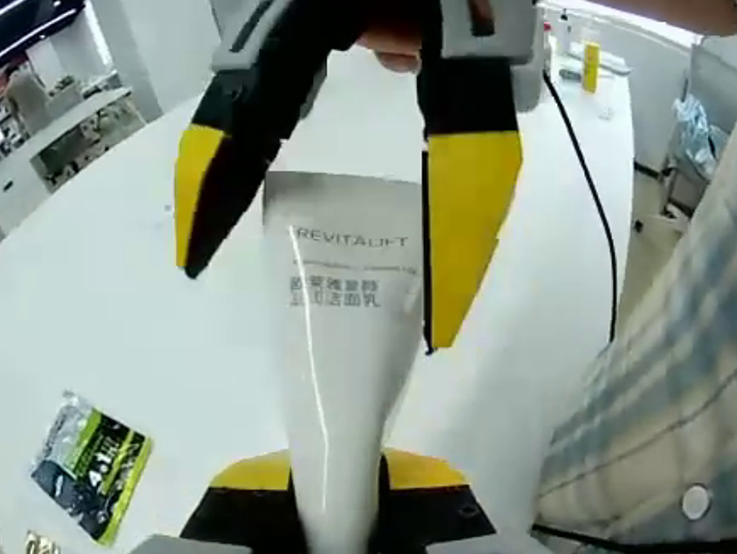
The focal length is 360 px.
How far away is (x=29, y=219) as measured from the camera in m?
0.607

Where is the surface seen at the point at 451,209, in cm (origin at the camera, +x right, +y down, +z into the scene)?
(1.8, -1.5, 7.7)

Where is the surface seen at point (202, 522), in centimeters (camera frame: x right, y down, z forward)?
(-3.6, 5.5, 6.0)

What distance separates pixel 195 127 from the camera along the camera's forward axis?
10.1cm

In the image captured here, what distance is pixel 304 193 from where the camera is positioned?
0.366 ft

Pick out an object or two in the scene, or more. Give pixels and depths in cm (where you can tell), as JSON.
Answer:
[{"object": "black cable", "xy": [595, 197]}, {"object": "yellow bottle", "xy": [590, 63], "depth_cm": 64.9}, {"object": "white REVITALIFT tube", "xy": [339, 368], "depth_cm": 8.7}, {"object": "white table", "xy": [110, 317], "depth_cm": 34.8}]

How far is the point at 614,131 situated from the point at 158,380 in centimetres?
83.8

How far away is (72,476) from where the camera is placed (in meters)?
0.211

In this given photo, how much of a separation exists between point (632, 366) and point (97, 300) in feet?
1.813

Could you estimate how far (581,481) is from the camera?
158 millimetres

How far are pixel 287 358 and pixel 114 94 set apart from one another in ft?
8.856

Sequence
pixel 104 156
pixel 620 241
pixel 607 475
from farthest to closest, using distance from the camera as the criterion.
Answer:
pixel 104 156 → pixel 620 241 → pixel 607 475

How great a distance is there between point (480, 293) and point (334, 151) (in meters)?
0.334

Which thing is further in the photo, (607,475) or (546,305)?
(546,305)

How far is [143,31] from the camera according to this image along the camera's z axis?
5.530 feet

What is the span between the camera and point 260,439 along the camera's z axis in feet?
0.813

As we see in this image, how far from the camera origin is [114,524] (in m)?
0.188

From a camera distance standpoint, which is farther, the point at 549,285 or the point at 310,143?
the point at 310,143
